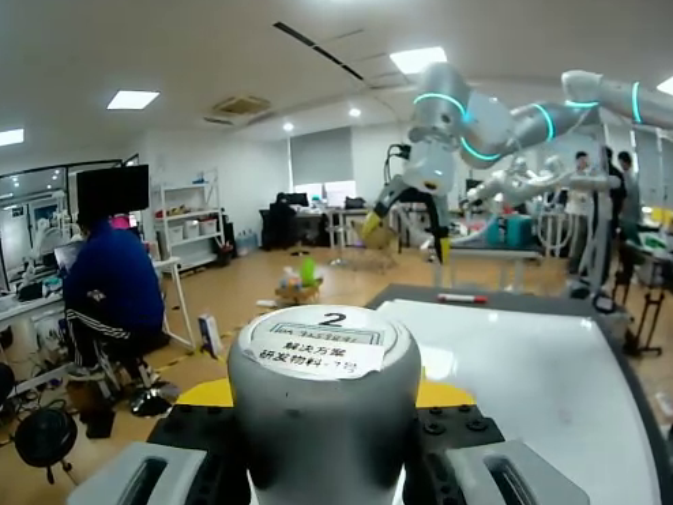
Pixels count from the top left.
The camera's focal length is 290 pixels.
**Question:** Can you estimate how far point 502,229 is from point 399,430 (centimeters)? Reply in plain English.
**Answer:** distance from point 399,430 to point 502,229 is roughly 172cm

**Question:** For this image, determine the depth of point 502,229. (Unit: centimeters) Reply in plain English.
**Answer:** The distance between the camera and point 502,229 comes out to 149cm.

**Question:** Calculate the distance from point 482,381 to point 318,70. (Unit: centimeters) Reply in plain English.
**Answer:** Point 482,381 and point 318,70 are 356cm apart.

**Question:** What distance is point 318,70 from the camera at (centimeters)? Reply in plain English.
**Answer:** The scene depth at point 318,70 is 297cm.

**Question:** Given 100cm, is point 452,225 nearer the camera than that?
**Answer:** nope

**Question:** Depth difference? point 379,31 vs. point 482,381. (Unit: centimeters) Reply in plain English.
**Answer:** How much farther point 379,31 is than point 482,381 from the camera: 173cm.

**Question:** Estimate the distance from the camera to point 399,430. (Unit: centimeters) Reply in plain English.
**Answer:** From the viewpoint of this photo, point 399,430 is 6cm away.

